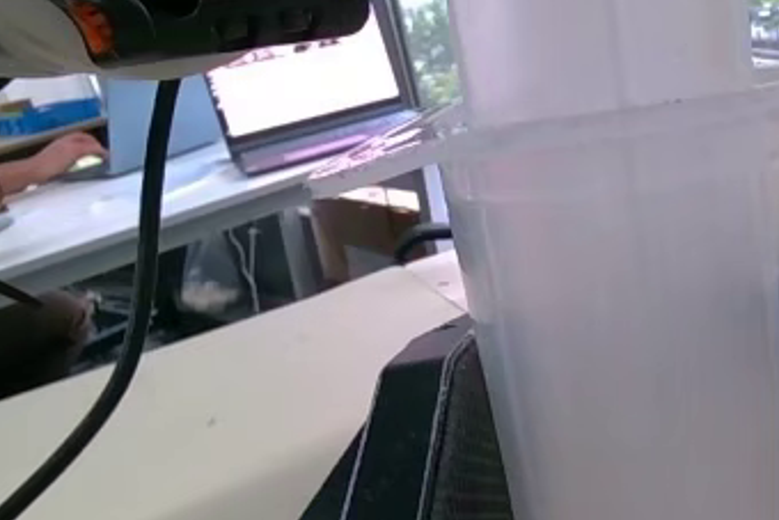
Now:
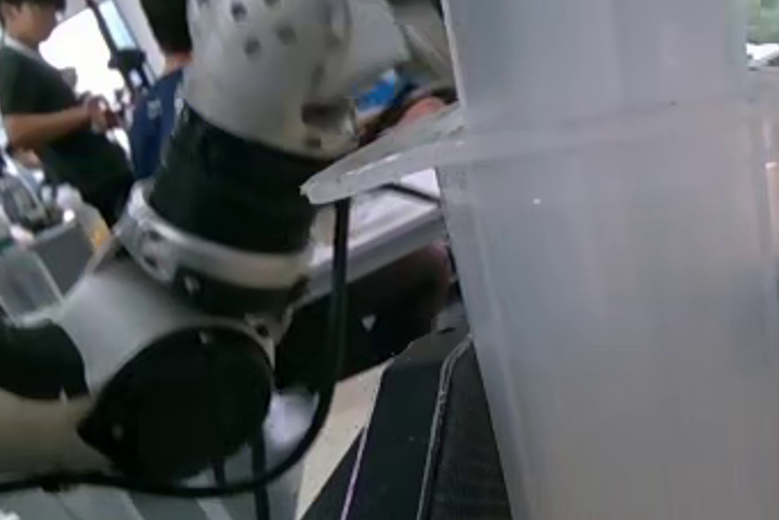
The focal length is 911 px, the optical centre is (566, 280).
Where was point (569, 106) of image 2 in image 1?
moved
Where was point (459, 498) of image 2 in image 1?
on the gripper
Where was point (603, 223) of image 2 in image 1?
moved
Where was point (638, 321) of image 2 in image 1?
moved
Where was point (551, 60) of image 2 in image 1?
moved
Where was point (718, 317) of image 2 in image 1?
moved
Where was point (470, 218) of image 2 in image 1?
moved
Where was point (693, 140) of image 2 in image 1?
moved
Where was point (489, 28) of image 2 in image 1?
moved
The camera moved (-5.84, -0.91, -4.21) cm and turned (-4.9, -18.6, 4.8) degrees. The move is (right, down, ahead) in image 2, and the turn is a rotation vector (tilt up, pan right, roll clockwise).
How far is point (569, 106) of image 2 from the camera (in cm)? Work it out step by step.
Same point in image 1: it moved, so can't triangulate
Estimated depth ≈ 7.8 cm
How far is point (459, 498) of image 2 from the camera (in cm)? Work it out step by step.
Same point in image 1: it moves with the camera, so can't triangulate
Estimated depth ≈ 7.0 cm
